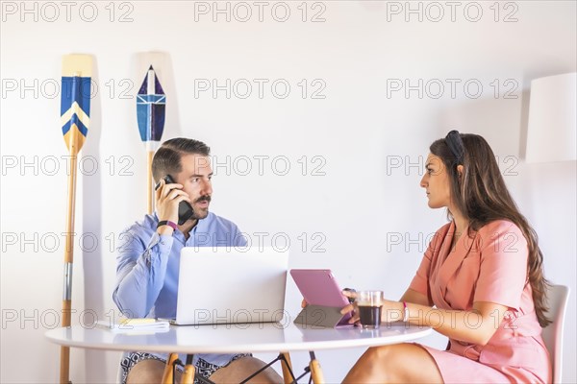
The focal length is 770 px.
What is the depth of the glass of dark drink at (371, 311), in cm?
208.6
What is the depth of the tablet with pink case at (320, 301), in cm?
218.0
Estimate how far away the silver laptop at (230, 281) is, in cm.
219.3
